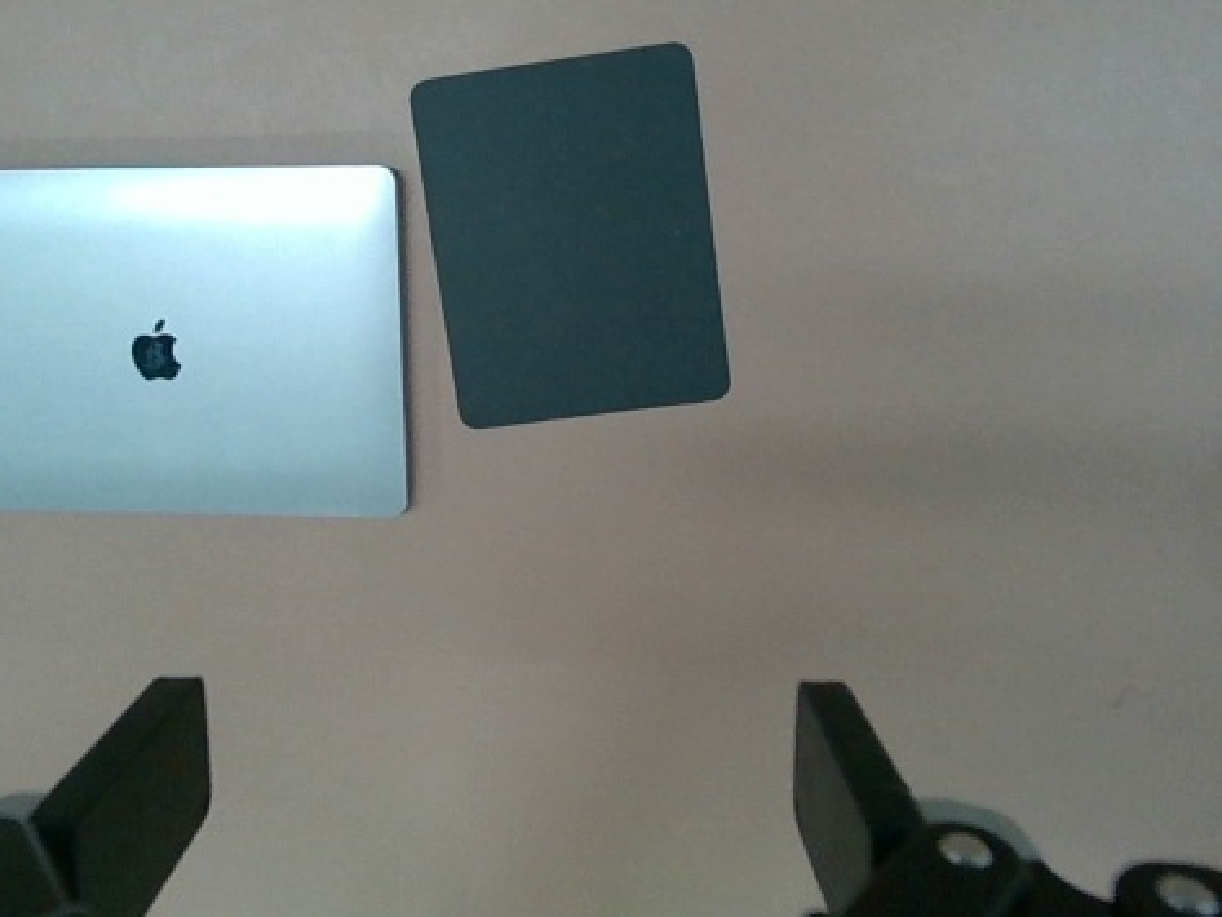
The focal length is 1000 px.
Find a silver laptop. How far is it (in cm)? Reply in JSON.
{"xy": [145, 342], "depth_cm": 60.4}
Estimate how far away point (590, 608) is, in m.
0.628
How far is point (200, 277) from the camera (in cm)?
59.5
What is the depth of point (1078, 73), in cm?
55.9
